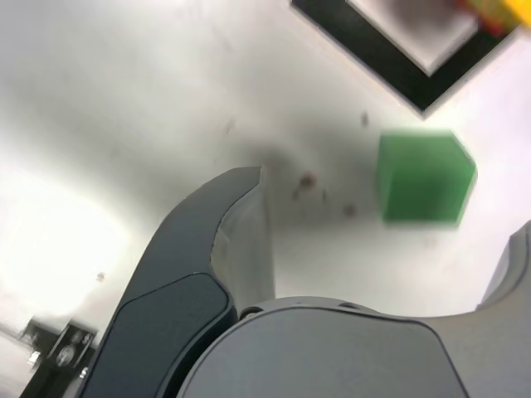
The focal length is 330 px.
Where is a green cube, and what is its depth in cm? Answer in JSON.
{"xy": [426, 170], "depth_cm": 16.1}
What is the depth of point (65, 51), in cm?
18.5
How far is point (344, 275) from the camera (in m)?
0.278
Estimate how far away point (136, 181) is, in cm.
24.0
